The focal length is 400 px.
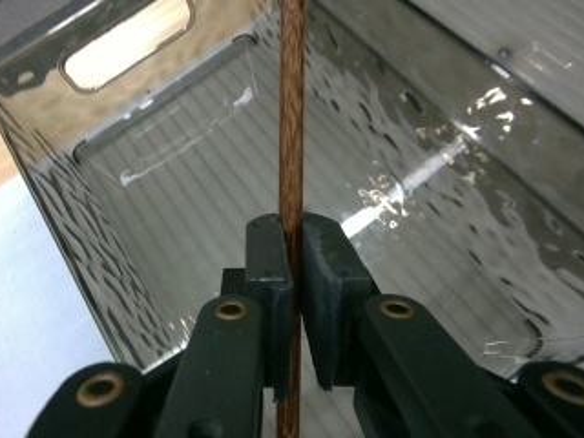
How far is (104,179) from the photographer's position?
0.808 ft

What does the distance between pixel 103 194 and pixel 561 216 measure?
234 millimetres

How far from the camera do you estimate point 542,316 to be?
188mm

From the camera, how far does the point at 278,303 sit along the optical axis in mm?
68

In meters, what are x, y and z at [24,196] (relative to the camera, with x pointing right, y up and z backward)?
(-0.179, 0.015, -0.249)

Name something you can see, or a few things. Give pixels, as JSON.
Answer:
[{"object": "chopstick", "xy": [291, 137]}]

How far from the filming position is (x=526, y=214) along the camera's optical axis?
154mm

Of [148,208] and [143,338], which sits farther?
[148,208]

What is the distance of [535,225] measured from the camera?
15.3cm

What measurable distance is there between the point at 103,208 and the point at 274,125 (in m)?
0.120

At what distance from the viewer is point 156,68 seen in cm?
25.4

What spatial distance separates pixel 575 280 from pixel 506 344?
0.056 metres

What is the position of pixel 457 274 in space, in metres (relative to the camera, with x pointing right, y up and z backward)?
(0.083, -0.028, -0.209)

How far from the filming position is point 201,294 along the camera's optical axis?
0.215 metres

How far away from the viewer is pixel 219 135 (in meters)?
0.250

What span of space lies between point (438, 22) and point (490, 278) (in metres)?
0.123

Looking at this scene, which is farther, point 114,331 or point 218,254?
point 218,254

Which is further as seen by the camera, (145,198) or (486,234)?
(145,198)
